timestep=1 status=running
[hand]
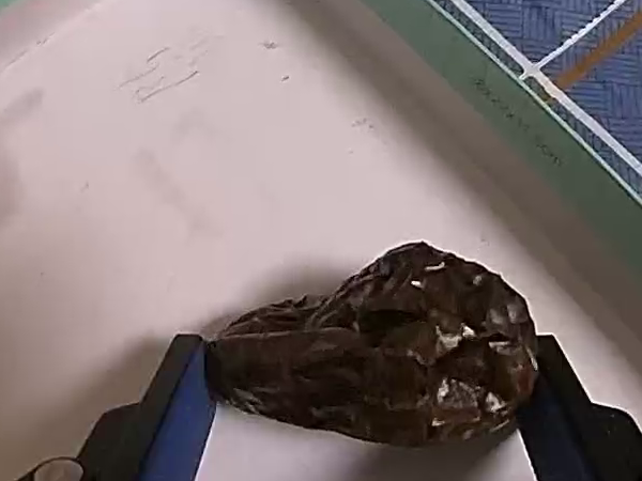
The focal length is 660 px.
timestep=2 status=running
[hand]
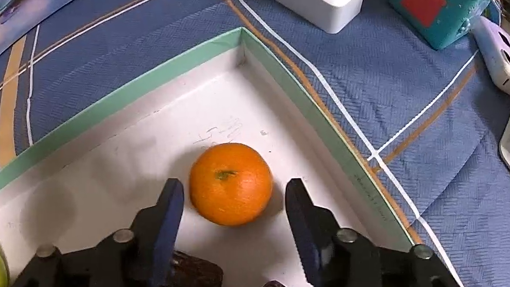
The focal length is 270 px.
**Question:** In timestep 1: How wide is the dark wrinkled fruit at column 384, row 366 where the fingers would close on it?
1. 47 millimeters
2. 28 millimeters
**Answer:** 2.

